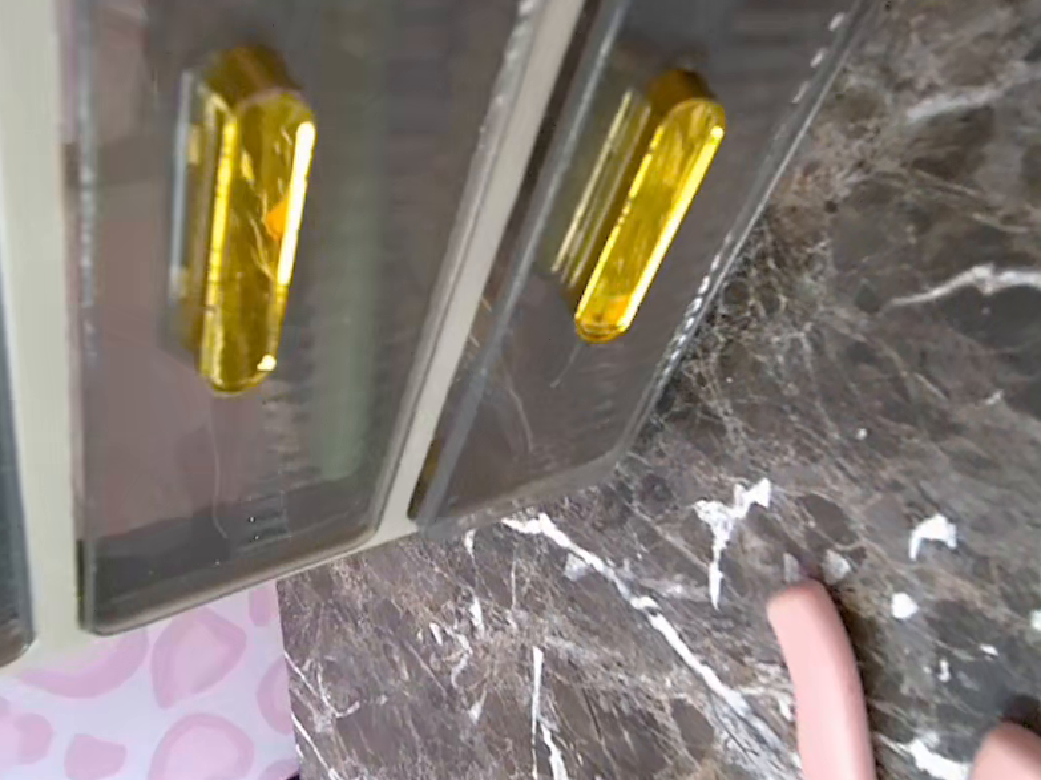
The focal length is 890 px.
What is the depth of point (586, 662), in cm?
30.4
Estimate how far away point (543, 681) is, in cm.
32.9
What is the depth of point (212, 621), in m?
0.60
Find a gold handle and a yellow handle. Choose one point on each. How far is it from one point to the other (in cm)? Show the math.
Gold handle: at (246, 154), depth ~ 11.0 cm
Yellow handle: at (664, 137), depth ~ 14.9 cm
Difference across the image ~ 6.1 cm
Depth difference = 14.9 - 11.0 = 3.9 cm
Total distance = sqrt(difference across the image**2 + depth difference**2) = sqrt(6.1**2 + 3.9**2) = 7.2 cm
